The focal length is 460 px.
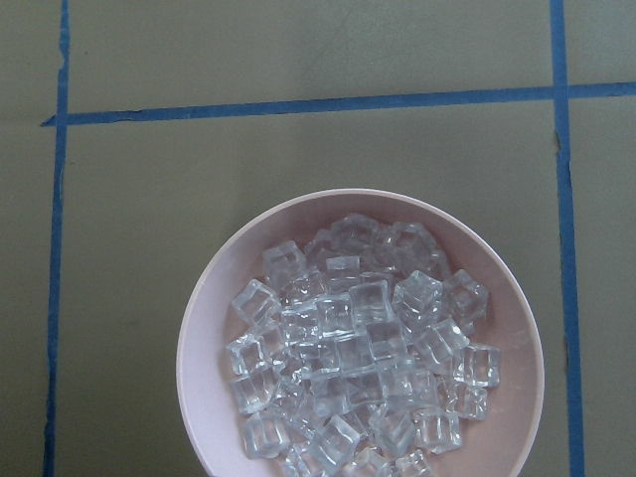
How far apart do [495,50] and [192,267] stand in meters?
0.29

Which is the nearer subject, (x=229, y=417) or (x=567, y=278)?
(x=229, y=417)

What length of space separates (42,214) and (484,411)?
14.87 inches

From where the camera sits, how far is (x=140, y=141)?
0.39 meters

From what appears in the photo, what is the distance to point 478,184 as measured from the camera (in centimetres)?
34.8

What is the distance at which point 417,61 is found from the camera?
36.0 cm

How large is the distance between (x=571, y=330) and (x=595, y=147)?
136 mm

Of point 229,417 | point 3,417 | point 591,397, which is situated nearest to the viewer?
point 229,417

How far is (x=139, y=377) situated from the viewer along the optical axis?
0.37 meters

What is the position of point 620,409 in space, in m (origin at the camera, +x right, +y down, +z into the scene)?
(0.214, 0.123, 0.324)

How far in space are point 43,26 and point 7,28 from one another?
35mm

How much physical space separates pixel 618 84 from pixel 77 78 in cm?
43.5

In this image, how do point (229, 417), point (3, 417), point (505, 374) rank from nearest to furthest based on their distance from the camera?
point (505, 374)
point (229, 417)
point (3, 417)

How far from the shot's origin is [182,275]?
373mm

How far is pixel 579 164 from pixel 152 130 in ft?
1.10

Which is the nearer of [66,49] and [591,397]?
[591,397]

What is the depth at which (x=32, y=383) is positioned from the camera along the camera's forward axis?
15.02 inches

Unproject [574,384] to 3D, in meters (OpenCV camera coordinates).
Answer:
(0.184, 0.106, 0.329)

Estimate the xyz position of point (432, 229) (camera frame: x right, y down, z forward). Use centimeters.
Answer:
(6.9, -0.5, 27.9)

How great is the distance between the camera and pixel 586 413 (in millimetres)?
327

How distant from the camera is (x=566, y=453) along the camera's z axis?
1.072 ft

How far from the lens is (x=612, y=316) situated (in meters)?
0.33
